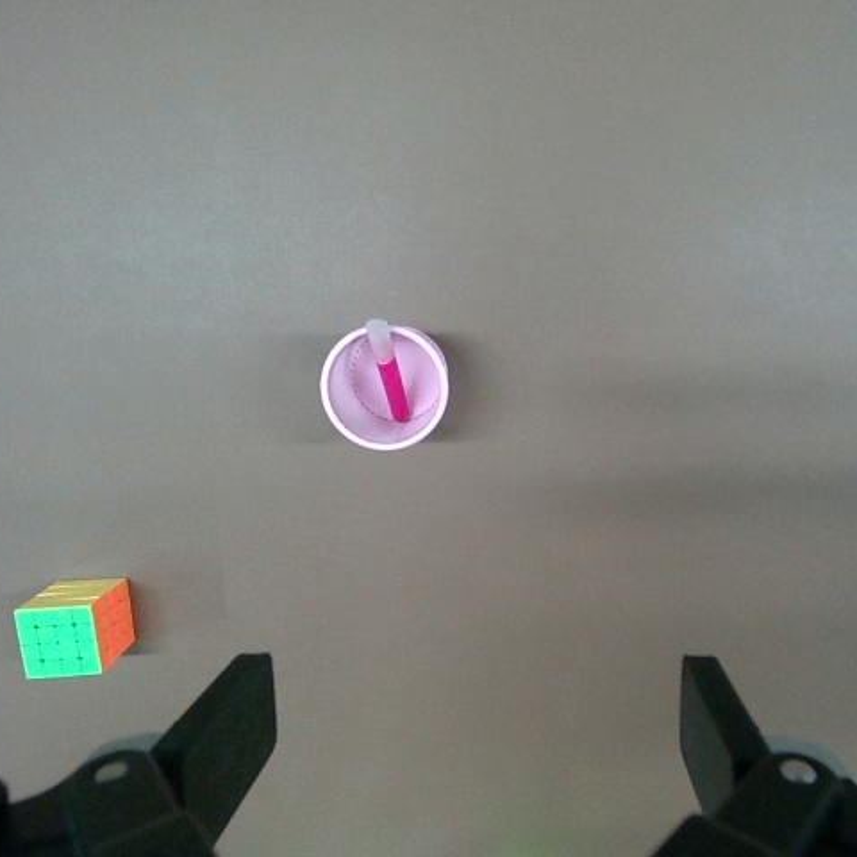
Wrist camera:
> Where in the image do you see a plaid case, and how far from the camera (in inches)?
I can't tell, because I don't see any plaid case.
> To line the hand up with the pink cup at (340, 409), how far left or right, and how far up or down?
Left by 4.9 in, up by 2.0 in
